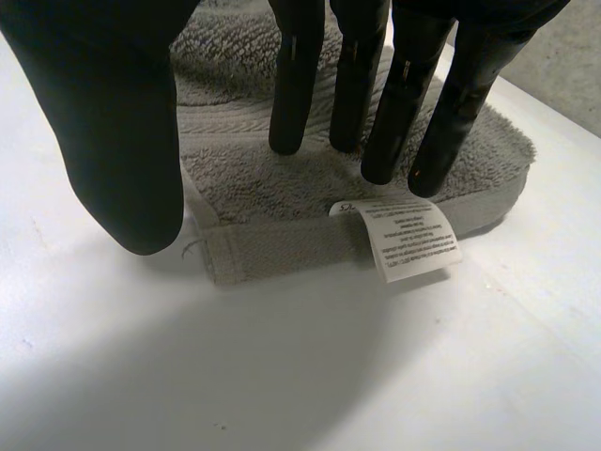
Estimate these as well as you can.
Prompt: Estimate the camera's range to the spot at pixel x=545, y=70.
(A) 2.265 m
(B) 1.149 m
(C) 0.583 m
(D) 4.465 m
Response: (C) 0.583 m

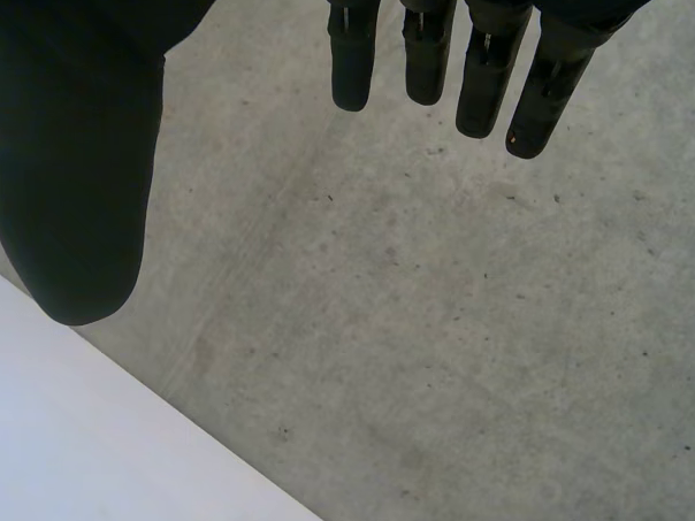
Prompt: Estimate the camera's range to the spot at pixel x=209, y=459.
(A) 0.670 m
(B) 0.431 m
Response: (A) 0.670 m

